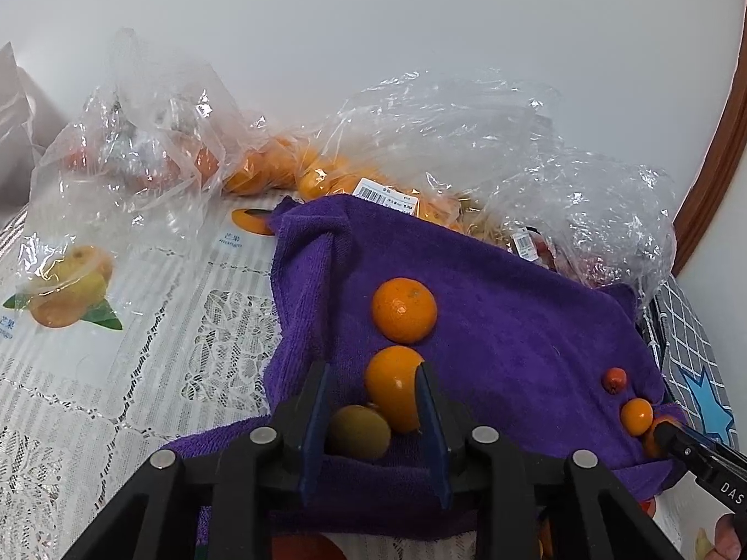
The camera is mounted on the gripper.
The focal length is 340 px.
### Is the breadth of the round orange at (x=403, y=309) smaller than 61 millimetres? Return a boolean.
true

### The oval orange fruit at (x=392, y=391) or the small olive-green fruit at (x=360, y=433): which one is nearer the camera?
the small olive-green fruit

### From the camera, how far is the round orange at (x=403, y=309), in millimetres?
189 millimetres

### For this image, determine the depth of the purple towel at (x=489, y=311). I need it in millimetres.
263 millimetres

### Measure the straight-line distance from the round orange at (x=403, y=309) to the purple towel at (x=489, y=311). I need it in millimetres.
106 millimetres

